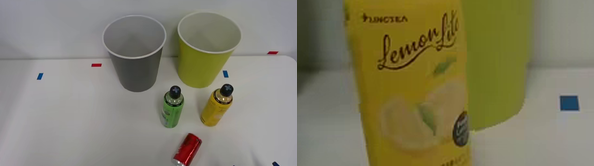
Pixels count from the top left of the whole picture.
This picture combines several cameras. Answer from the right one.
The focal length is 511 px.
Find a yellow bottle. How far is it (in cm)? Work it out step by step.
Location: (416, 100)
Opposite edges: (355, 77), (466, 59)
Apparent size = √((466 - 355)² + (77 - 59)²) = 112 px
True size ≈ 6.1 cm
Distance = focal length × true size / apparent size = 511 × 6.1 / 112 = 27.8 cm
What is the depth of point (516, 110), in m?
0.501
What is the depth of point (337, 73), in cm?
61.3
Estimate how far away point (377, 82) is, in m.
0.265
